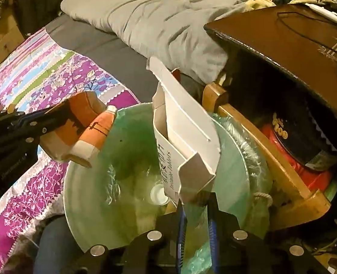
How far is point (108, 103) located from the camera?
363mm

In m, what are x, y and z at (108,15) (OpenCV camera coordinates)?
(-0.209, -0.393, 0.492)

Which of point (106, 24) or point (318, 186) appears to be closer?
point (318, 186)

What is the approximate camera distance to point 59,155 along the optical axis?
16.1 cm

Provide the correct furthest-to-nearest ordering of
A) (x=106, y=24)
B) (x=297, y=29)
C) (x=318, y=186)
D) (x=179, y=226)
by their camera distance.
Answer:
(x=106, y=24)
(x=318, y=186)
(x=297, y=29)
(x=179, y=226)

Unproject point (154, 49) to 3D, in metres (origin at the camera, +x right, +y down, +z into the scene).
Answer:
(-0.038, -0.200, 0.396)

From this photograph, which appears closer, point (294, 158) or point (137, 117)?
point (137, 117)

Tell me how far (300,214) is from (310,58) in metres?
0.26

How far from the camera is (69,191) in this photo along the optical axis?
0.753 feet

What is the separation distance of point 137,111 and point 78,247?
0.25m

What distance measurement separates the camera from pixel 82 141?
16.8 cm

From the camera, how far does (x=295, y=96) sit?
0.39 metres

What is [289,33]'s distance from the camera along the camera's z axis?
27.3cm

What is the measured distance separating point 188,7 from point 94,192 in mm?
439

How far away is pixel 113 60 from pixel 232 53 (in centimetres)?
30.7

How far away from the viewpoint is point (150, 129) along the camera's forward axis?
307 mm

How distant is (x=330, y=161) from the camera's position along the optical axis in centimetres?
31.3
